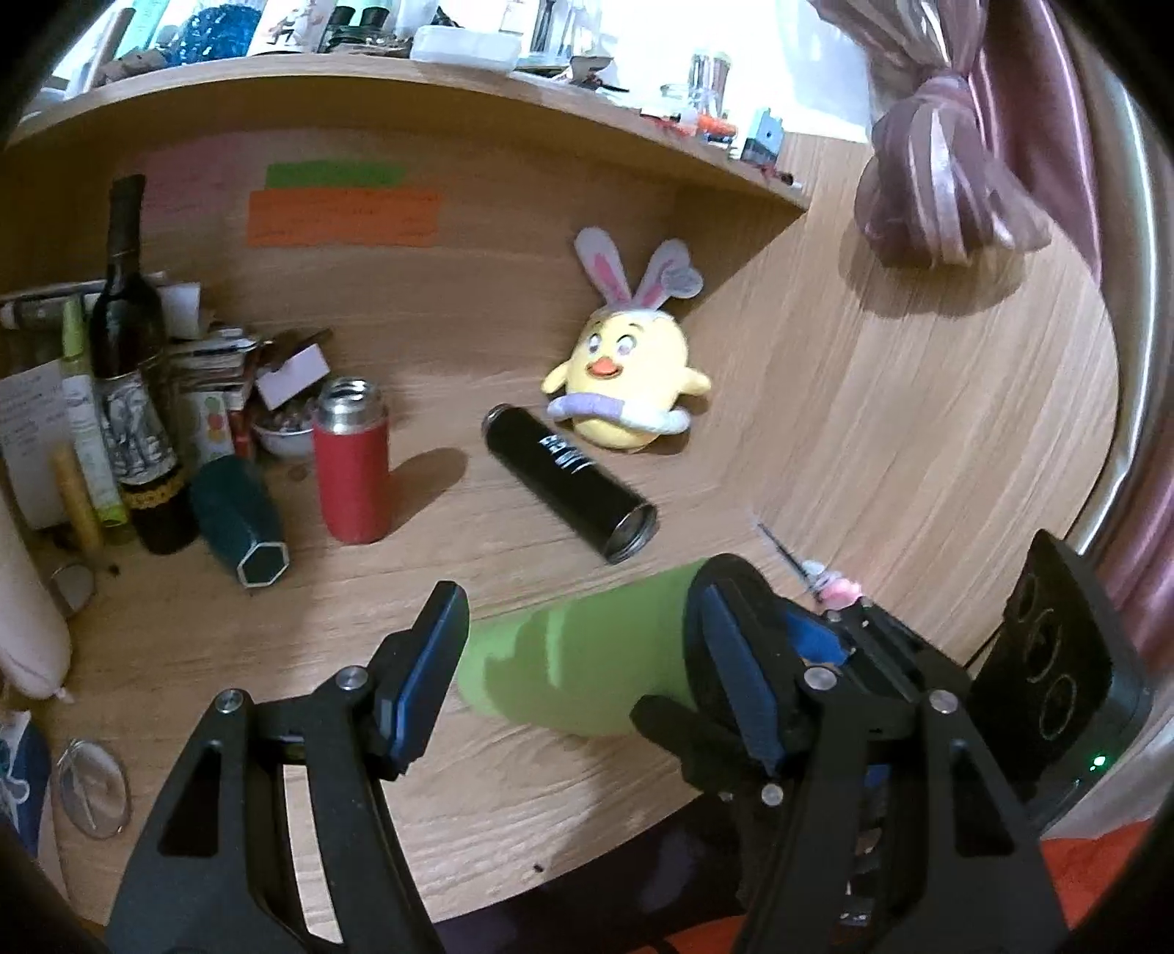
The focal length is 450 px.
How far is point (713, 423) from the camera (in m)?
0.559
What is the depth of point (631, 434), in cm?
53.1
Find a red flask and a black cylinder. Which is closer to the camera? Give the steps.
Red flask: at (353, 463), depth ≈ 29.8 cm
Black cylinder: at (569, 492), depth ≈ 39.8 cm
Compare the depths: 29.8 < 39.8
Closer: red flask
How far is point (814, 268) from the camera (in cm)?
40.2
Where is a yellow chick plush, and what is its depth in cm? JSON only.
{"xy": [624, 382], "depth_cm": 51.0}
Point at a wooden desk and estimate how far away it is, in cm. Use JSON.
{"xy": [478, 529], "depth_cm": 39.9}
